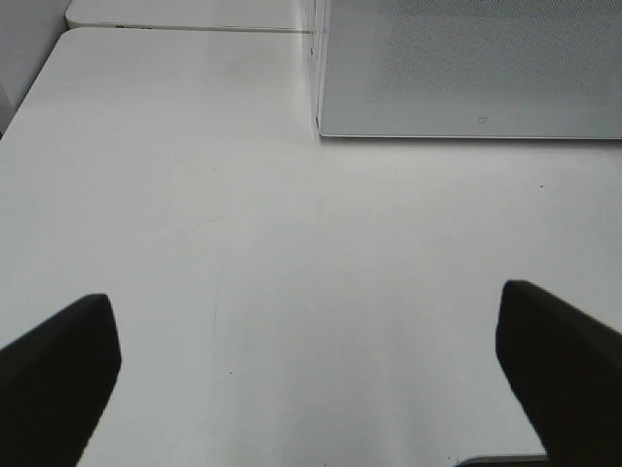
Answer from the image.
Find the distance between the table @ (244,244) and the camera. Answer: 17.6 in
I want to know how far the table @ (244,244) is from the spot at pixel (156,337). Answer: 4.4 in
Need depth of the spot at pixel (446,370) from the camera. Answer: 14.7 in
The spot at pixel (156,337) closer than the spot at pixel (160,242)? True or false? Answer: True
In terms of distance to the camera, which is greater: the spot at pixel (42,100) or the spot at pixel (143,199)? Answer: The spot at pixel (42,100)
